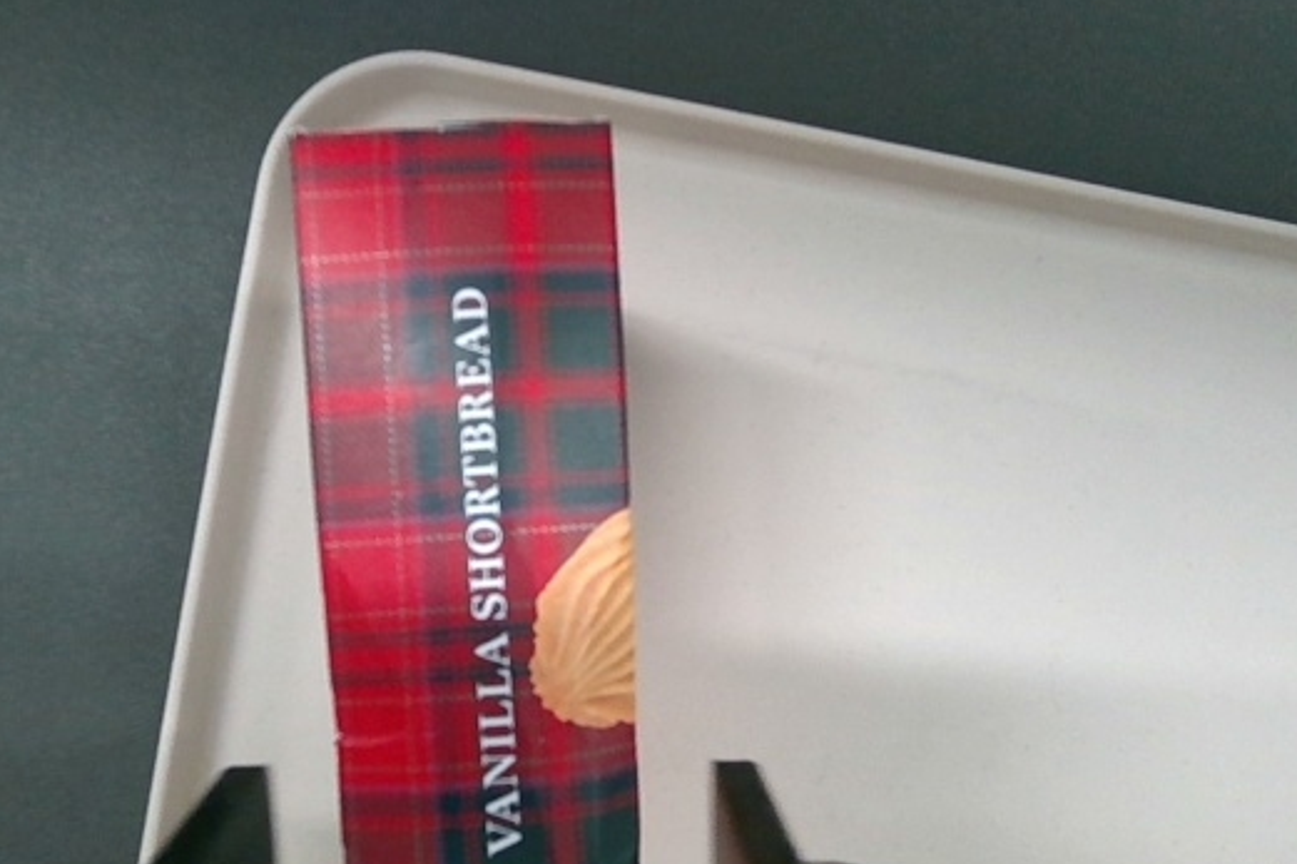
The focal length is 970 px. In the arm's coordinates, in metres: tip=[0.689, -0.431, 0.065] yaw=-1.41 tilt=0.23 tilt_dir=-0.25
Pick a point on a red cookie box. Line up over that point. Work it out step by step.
Red cookie box: pixel (461, 364)
Spot straight below the gripper: (483, 785)
Gap right in the image ≈ -0.003 m
Gap up in the image ≈ 0.064 m
Image right, in the arm's axes = (cos(yaw), sin(yaw)) = (cos(-1.41), sin(-1.41)) = (0.160, -0.987)
Image up, in the arm's axes = (-sin(yaw), cos(yaw)) = (0.987, 0.160)
Move = gap right · image right + gap up · image up = -0.003 · (0.160, -0.987) + 0.064 · (0.987, 0.160) = (0.063, 0.013) m
Goal = tip + move = (0.689, -0.431) + (0.063, 0.013) = (0.752, -0.418) m
Distance to move = √(0.063² + 0.013²) = 0.064 m
Lined up to begin with (within 0.02 m)? 0.064 ≥ 0.02, so no
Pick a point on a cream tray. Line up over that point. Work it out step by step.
Cream tray: pixel (947, 489)
Spot straight below the gripper: (483, 785)
Gap right in the image ≈ 0.112 m
Gap up in the image ≈ 0.051 m
Image right, in the arm's axes = (cos(yaw), sin(yaw)) = (cos(-1.41), sin(-1.41)) = (0.160, -0.987)
Image up, in the arm's axes = (-sin(yaw), cos(yaw)) = (0.987, 0.160)
Move = gap right · image right + gap up · image up = 0.112 · (0.160, -0.987) + 0.051 · (0.987, 0.160) = (0.068, -0.102) m
Goal = tip + move = (0.689, -0.431) + (0.068, -0.102) = (0.757, -0.533) m
Distance to move = √(0.068² + (-0.102)²) = 0.123 m
Lined up to begin with (within 0.02 m)? 0.123 ≥ 0.02, so no
